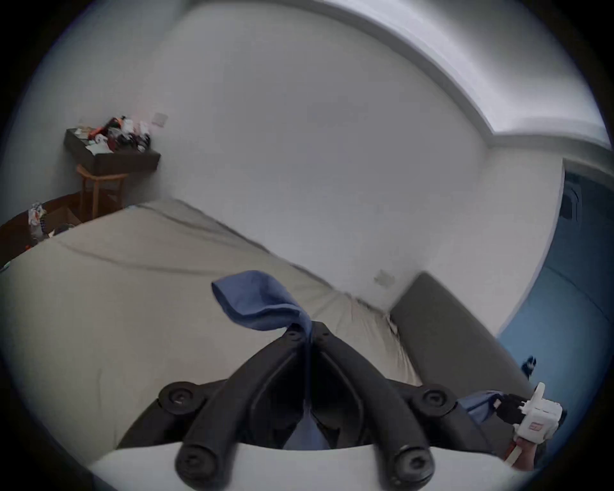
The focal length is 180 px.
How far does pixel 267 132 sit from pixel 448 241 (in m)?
1.603

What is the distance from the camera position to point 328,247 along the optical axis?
49.34 inches

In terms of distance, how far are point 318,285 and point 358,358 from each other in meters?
1.210

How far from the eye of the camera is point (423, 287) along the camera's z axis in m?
1.208

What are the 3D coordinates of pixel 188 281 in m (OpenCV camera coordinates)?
(-0.475, 0.142, 0.618)

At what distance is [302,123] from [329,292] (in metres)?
1.145

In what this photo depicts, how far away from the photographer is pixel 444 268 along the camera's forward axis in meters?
1.174

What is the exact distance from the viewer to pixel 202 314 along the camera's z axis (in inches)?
21.37

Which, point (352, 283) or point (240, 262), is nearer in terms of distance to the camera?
point (240, 262)

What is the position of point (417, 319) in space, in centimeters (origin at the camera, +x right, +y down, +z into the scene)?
(80.2, 53.4, 110.6)

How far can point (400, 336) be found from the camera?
115.7 cm

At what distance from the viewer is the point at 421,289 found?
1.214 m

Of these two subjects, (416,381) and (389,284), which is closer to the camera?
(416,381)

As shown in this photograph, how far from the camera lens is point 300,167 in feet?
3.505

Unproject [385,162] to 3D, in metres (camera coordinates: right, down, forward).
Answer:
(0.516, -0.555, 1.050)

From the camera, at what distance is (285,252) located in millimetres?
1264

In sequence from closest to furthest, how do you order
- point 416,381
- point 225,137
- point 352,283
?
point 416,381, point 225,137, point 352,283

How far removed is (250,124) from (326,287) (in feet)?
4.080

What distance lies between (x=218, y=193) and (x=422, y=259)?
162.9 centimetres

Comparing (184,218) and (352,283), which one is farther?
(352,283)

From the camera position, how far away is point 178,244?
0.746m

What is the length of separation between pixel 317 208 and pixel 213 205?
2.362 ft

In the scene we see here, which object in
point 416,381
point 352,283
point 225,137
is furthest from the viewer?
point 352,283
